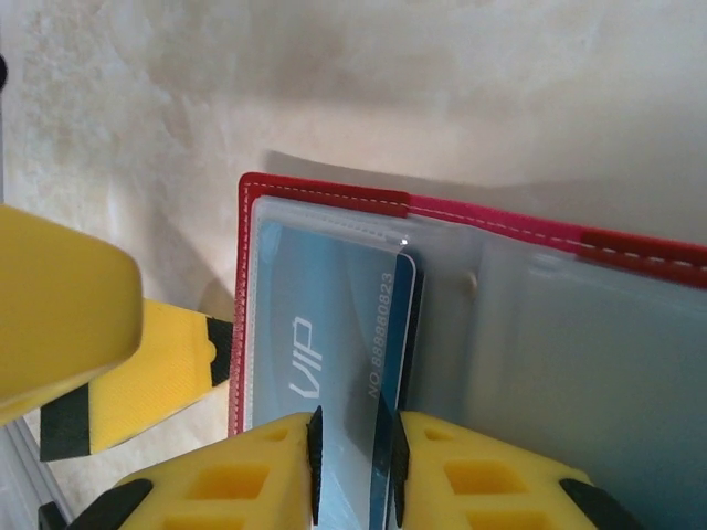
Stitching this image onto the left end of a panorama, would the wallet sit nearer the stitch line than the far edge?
Yes.

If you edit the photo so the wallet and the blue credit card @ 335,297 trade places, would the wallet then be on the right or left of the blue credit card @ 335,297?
Left.

